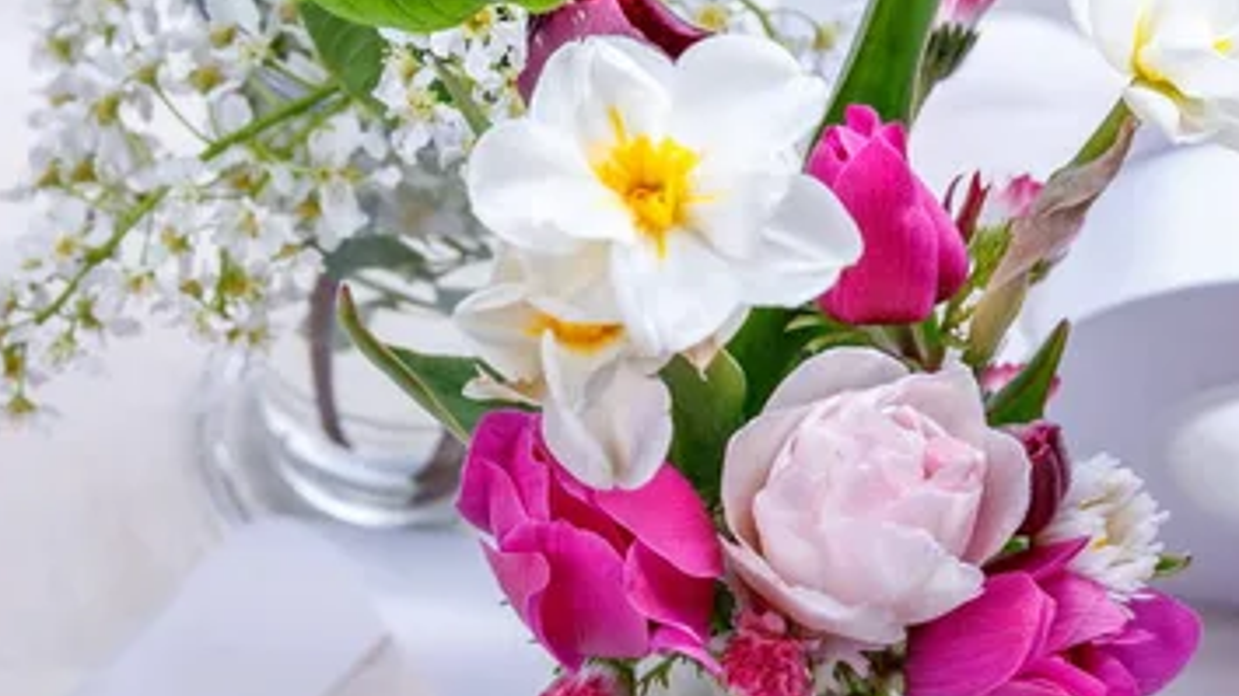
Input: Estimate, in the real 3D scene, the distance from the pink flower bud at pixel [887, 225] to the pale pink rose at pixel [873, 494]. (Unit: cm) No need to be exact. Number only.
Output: 5
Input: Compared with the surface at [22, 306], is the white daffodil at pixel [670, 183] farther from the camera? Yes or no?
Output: No.
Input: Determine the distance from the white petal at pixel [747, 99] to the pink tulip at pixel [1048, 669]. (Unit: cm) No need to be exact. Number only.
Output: 14
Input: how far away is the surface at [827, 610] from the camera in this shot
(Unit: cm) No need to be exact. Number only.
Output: 65
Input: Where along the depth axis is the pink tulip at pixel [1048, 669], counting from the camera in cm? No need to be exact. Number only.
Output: 66
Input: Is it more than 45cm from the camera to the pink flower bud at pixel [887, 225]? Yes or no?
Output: Yes.
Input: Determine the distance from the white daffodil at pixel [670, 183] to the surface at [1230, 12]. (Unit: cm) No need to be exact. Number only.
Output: 13
